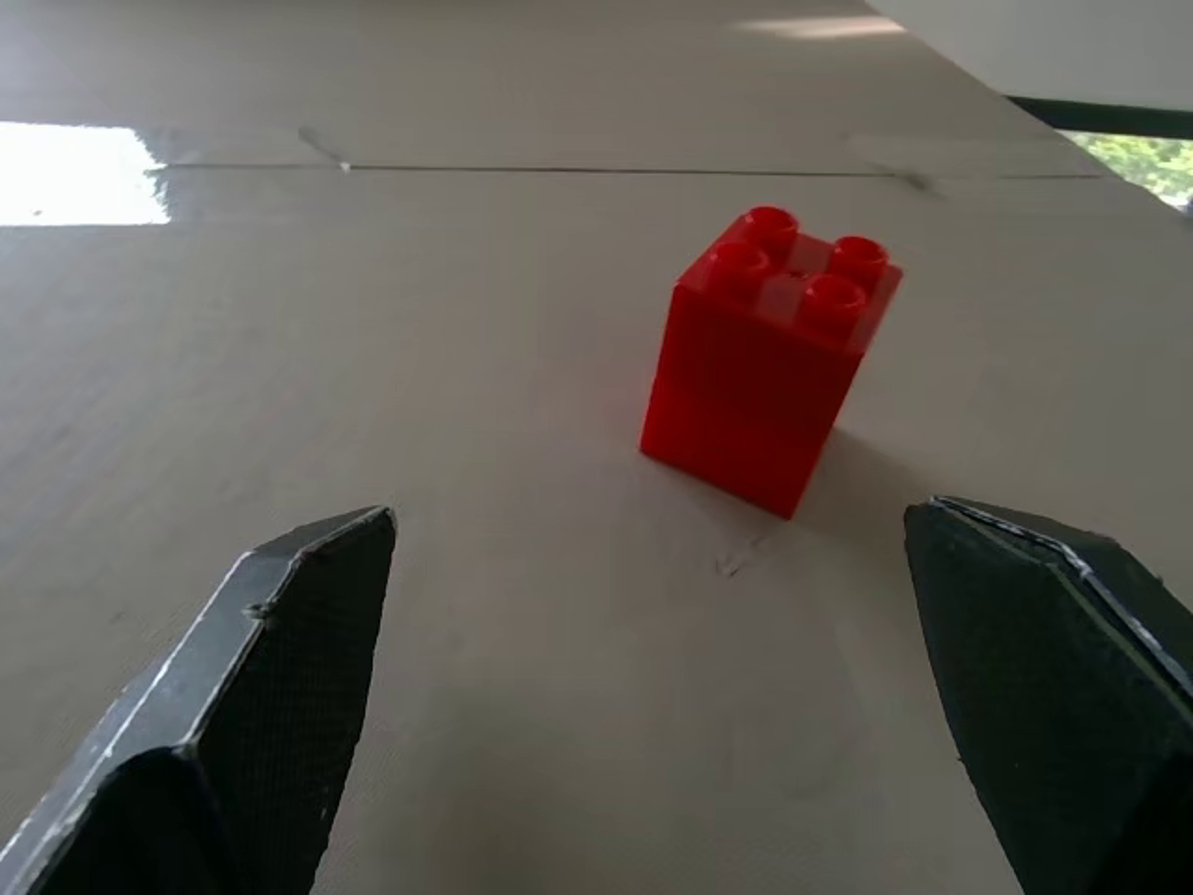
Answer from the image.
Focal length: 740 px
Can I get the width of the red cube, in centimetres? Round it.
Answer: About 3 centimeters
Depth estimate for the red cube, please. I need it in centimetres. Round it.
Answer: About 13 centimeters
